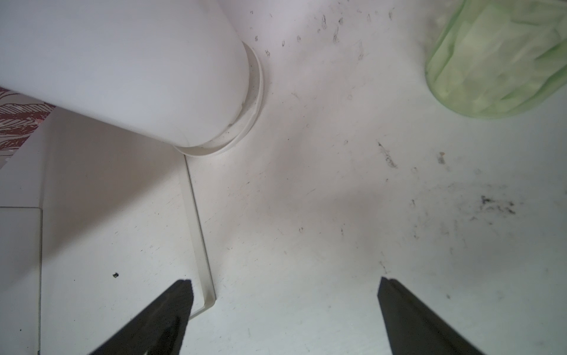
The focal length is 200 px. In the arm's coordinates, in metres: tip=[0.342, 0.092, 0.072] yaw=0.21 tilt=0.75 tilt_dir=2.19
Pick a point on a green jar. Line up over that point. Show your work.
Green jar: pixel (497, 64)
Going straight down, the gripper lands at: (315, 263)
Gap right in the image ≈ 0.106 m
Gap up in the image ≈ 0.102 m
Image right, in the arm's axes = (cos(yaw), sin(yaw)) = (cos(0.21), sin(0.21)) = (0.978, 0.208)
Image up, in the arm's axes = (-sin(yaw), cos(yaw)) = (-0.208, 0.978)
Move = gap right × image right + gap up × image up = 0.106 × (0.978, 0.208) + 0.102 × (-0.208, 0.978) = (0.082, 0.122) m
Target = tip + move = (0.342, 0.092) + (0.082, 0.122) = (0.424, 0.214) m
Distance to move = √(0.082² + 0.122²) = 0.147 m
Already lined up (within 0.02 m)? 0.147 ≥ 0.02, so no
